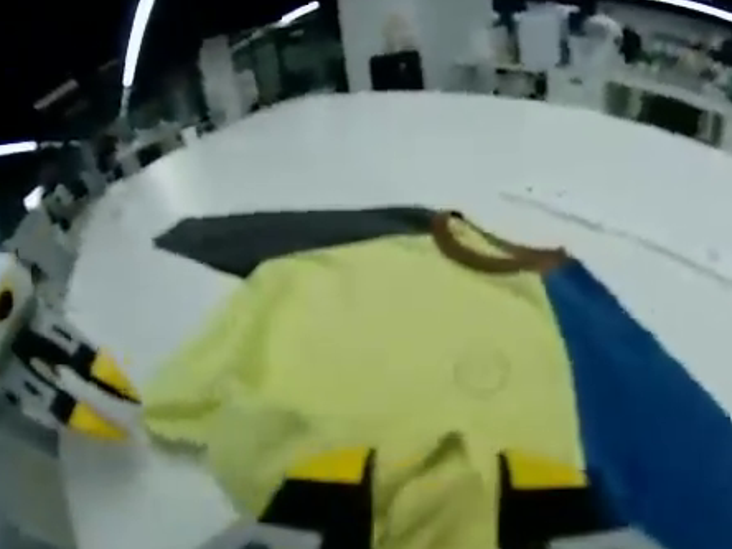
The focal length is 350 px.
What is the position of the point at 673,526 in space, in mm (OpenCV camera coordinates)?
(144, 127, 82)

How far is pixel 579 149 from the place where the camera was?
1.544 ft

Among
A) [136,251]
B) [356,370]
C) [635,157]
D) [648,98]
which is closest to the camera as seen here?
[356,370]

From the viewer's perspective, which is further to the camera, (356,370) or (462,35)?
(462,35)

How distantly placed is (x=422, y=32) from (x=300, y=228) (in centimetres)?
253.3

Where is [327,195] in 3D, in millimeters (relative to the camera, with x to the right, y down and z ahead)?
(-56, -109, 470)

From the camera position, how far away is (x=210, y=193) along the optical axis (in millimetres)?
627

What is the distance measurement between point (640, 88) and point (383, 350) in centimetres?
236.7

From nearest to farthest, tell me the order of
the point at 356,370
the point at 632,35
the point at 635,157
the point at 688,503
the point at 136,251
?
1. the point at 688,503
2. the point at 356,370
3. the point at 635,157
4. the point at 136,251
5. the point at 632,35

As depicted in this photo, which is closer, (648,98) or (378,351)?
(378,351)

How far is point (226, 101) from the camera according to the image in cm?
467.0

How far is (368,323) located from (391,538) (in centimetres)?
15.3

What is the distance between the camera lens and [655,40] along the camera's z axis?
285.5cm

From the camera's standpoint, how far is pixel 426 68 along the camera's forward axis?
2.310 metres

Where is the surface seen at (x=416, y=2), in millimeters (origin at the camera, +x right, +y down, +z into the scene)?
(262, -2049, 1986)

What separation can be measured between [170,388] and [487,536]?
243 mm

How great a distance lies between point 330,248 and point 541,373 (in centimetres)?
23.3

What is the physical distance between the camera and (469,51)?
6.933ft

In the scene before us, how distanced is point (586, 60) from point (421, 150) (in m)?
1.974

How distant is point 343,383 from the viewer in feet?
0.701

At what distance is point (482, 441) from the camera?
0.159 m

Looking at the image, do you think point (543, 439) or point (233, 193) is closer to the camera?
point (543, 439)

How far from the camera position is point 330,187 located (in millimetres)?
492
